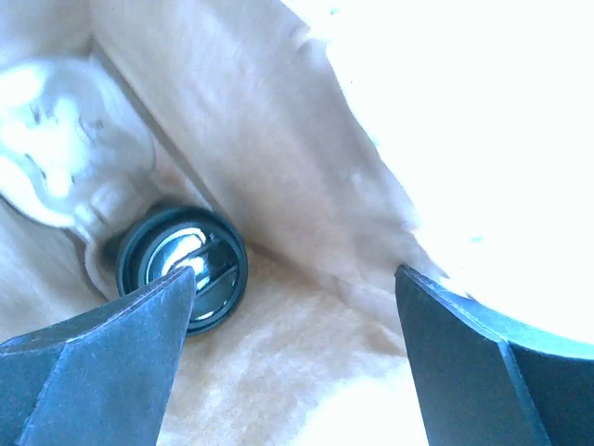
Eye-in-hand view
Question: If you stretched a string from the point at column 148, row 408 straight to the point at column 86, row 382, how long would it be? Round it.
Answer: Just about 0.04 m.

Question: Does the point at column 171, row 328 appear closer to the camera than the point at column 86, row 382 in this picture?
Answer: No.

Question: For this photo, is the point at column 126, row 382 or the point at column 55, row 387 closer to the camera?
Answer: The nearer one is the point at column 55, row 387.

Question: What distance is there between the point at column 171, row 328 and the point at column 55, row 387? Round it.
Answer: 0.06 m or so.

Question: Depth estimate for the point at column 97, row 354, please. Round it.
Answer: 0.08 m, roughly.

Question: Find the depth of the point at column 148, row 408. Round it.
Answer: About 0.10 m.

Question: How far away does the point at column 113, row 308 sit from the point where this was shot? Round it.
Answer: Somewhere near 0.10 m.

